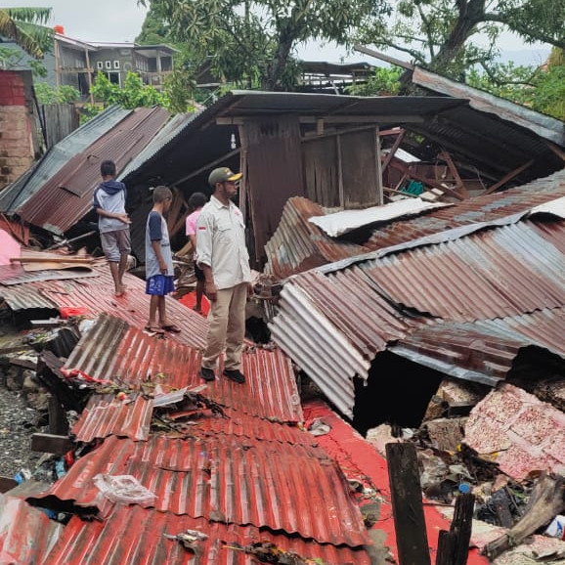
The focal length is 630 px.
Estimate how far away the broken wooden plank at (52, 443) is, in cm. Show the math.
Endpoints: (30, 441), (73, 446)
Real size ~ 24.4 cm
Apparent size = sqrt((73 - 30)**2 + (446 - 441)**2) = 43 px
Depth = focal length * real size / apparent size = 630 * 24.4 / 43 = 357.5 cm
